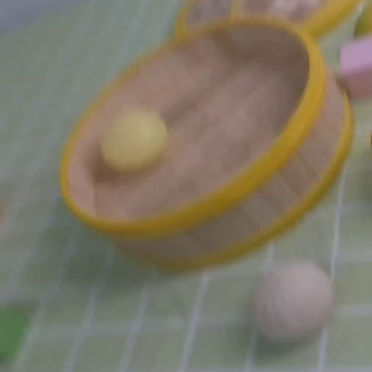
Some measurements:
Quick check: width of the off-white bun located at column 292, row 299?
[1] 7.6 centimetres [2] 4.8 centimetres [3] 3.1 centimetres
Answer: 2
